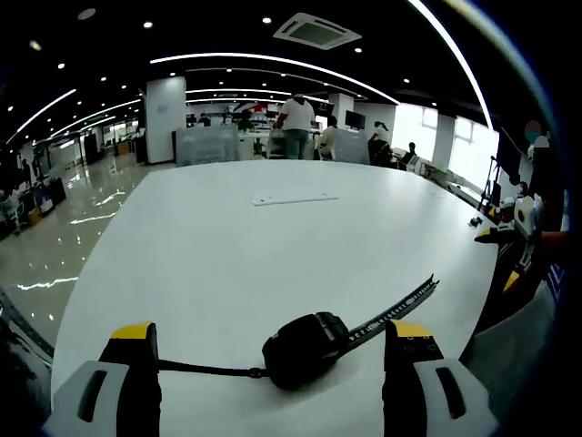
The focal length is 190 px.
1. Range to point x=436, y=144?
396.4 centimeters
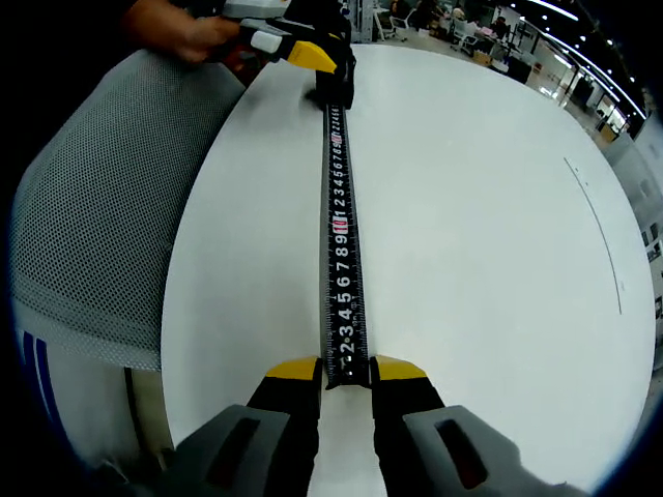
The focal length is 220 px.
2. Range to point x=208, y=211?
17.6 centimeters
